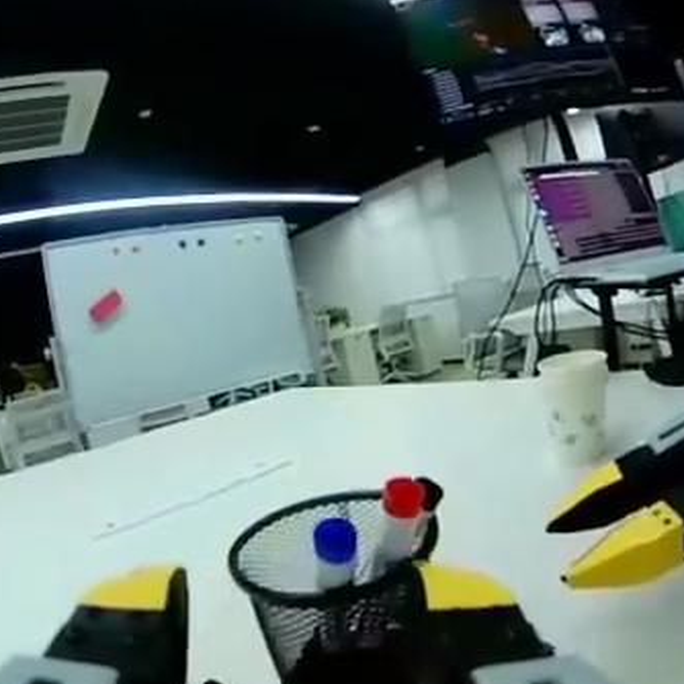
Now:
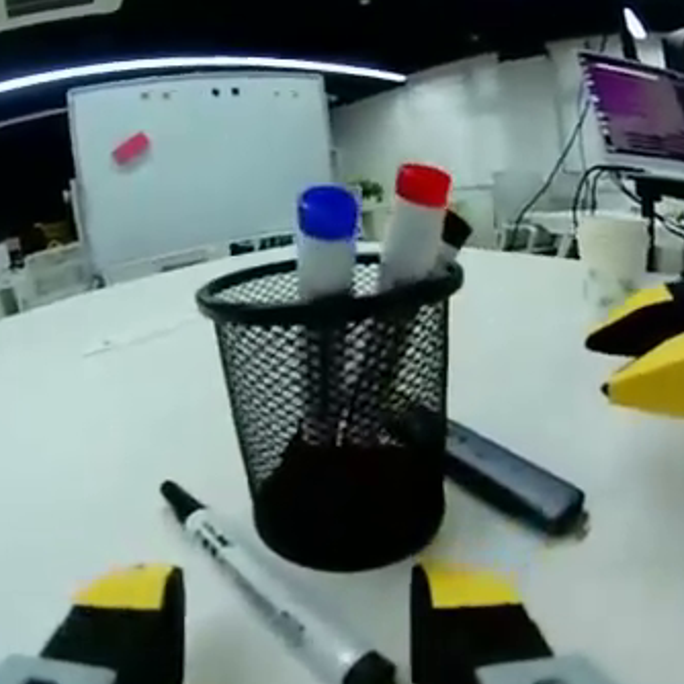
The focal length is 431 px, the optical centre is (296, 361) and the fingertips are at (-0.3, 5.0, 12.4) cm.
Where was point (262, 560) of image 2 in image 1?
out of view
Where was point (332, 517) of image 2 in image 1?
out of view
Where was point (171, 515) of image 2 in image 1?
out of view
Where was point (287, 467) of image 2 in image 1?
[308, 661]
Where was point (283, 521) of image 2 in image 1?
out of view
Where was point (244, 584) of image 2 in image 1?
out of view
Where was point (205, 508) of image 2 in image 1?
out of view
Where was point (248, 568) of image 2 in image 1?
out of view
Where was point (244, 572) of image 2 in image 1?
out of view
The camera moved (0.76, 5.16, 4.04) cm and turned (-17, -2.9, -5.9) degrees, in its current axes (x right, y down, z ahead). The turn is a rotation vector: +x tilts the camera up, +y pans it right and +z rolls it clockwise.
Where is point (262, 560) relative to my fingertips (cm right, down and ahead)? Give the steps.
In image 1: out of view, so can't triangulate
Depth ≈ 15.1 cm
Right of the camera ≈ -1.3 cm
Down from the camera ≈ 7.6 cm
From the fingertips = (right, down, depth) - fingertips = (-1.3, 7.6, 15.1) - (-0.3, 5.0, 12.4) = (-1.0, 2.6, 2.7) cm
If I closed now, would that point be between the fingertips? no
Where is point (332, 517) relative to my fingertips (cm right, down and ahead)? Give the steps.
In image 1: out of view, so can't triangulate
Depth ≈ 13.3 cm
Right of the camera ≈ 1.2 cm
Down from the camera ≈ 5.1 cm
From the fingertips = (right, down, depth) - fingertips = (1.2, 5.1, 13.3) - (-0.3, 5.0, 12.4) = (1.5, 0.1, 0.9) cm
If I closed now, would that point be between the fingertips? maybe
